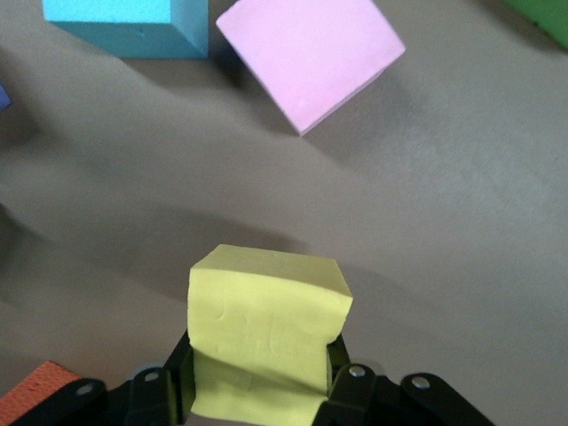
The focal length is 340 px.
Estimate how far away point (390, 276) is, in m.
0.231
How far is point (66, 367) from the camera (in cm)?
25.9
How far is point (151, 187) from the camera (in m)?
0.230
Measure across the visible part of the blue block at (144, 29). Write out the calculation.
True size ≈ 7.7 cm
Edge pixels: (61, 29), (209, 29)
Size in pixels = 209 - 61 = 148 px
